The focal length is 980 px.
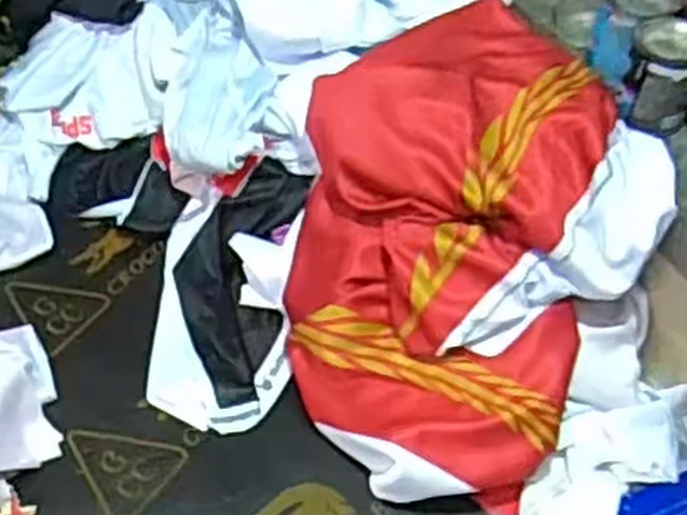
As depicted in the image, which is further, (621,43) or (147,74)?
(147,74)

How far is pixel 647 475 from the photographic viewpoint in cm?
69.8

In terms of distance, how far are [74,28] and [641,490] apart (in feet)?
2.081

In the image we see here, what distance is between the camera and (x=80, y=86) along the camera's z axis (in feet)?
2.975

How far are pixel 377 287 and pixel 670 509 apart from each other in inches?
9.87

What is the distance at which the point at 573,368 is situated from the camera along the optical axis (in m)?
0.730

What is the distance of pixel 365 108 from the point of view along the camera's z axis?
2.478 ft

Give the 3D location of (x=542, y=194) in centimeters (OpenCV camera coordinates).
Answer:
(13.3, -4.2, 69.4)

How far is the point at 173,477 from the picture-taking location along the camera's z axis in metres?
0.693

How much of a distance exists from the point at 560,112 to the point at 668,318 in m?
0.168

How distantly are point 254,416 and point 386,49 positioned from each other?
1.000 ft

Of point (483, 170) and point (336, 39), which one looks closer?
point (483, 170)

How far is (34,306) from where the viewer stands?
2.606 ft

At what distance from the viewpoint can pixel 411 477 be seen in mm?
675

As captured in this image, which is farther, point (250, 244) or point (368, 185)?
point (250, 244)

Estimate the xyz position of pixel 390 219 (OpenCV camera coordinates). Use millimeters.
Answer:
(33, -27, 730)

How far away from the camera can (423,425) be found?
692 millimetres

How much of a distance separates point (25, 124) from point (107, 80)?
0.287ft

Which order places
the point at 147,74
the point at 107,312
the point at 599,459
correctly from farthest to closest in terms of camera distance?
the point at 147,74, the point at 107,312, the point at 599,459

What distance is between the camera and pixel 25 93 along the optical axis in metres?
0.908

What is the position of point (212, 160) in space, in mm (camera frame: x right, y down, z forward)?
(-106, -77, 783)

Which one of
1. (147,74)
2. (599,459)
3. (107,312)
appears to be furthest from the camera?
(147,74)

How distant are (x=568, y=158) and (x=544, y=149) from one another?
1.7 centimetres
